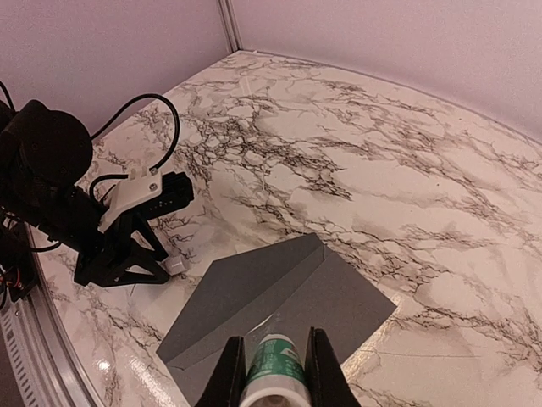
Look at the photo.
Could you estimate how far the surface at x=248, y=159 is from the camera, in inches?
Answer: 17.5in
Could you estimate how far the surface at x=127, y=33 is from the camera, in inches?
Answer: 22.8in
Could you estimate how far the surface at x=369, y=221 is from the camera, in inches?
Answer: 13.1in
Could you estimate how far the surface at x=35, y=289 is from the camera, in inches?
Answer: 13.9in
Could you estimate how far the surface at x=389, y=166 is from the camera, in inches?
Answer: 15.1in
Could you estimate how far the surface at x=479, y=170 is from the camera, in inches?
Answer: 13.7in
